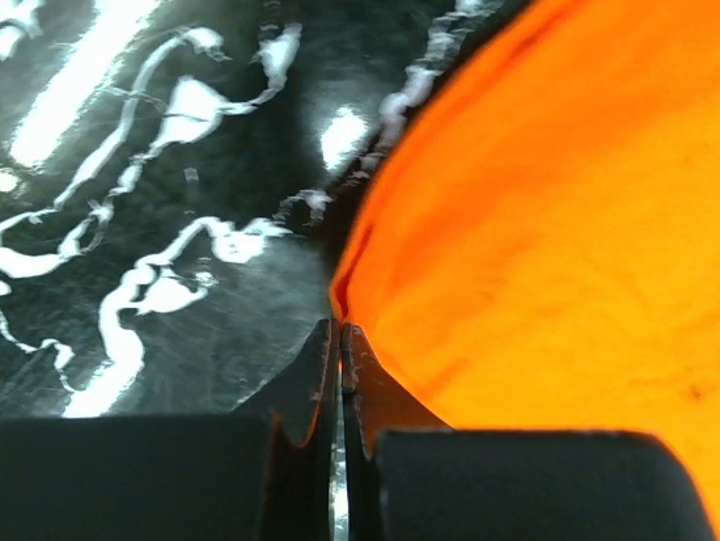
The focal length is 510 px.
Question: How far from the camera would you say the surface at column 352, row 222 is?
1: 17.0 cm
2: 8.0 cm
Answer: 1: 17.0 cm

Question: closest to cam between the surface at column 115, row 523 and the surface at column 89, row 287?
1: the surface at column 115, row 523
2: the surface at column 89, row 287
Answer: 1: the surface at column 115, row 523

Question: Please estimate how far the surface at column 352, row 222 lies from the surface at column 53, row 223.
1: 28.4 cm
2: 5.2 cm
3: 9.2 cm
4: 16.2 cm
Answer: 3: 9.2 cm

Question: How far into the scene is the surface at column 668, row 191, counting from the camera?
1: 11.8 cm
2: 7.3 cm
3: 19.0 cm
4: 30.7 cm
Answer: 3: 19.0 cm

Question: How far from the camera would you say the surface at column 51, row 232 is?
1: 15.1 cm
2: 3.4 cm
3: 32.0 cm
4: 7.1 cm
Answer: 1: 15.1 cm

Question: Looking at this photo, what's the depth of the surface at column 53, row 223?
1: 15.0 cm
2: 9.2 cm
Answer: 1: 15.0 cm

